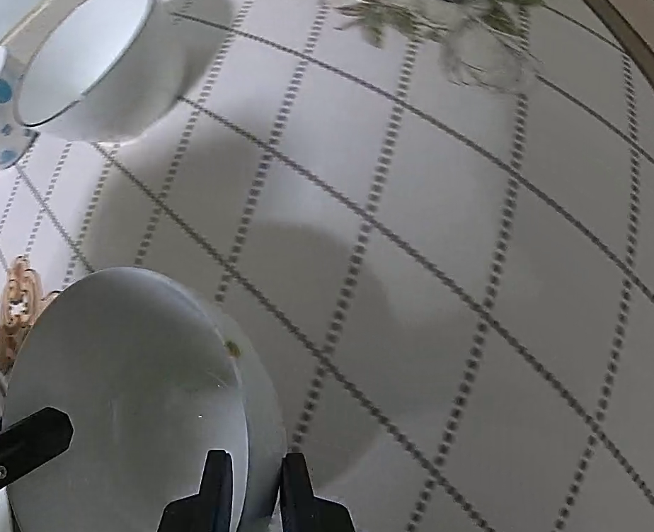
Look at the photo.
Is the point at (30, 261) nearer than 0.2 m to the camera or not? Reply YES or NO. NO
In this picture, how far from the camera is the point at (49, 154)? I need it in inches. 11.0 in
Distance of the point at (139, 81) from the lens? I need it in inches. 8.2 in
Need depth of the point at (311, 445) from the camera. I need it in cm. 16.8 cm
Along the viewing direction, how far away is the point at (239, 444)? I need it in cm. 14.5 cm
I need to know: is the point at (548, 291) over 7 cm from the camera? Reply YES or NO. YES
